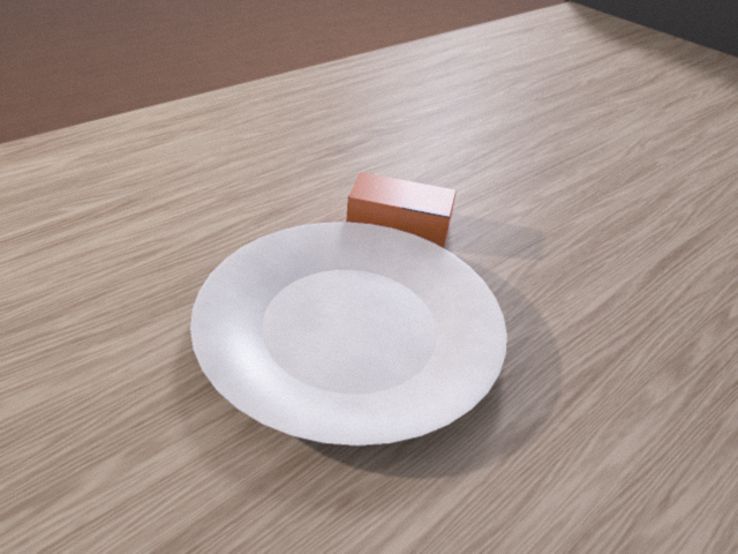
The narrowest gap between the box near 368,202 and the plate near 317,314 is 0.006 m.
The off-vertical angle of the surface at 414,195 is 90 deg.
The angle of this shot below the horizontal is 40 deg.
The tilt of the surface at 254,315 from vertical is 69 deg.
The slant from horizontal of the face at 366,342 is 0 deg.
